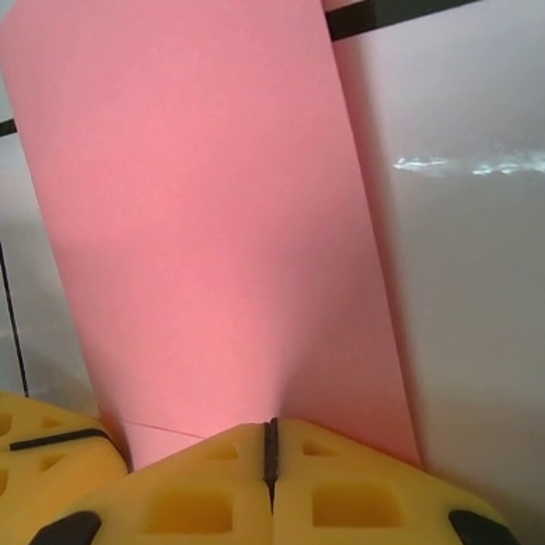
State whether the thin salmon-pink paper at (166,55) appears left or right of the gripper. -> I'm going with left.
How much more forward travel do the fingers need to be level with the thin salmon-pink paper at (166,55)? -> The thin salmon-pink paper at (166,55): 0.033 meters.
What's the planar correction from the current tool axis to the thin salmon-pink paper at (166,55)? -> Shift 0.019 meters left and 0.060 meters up.
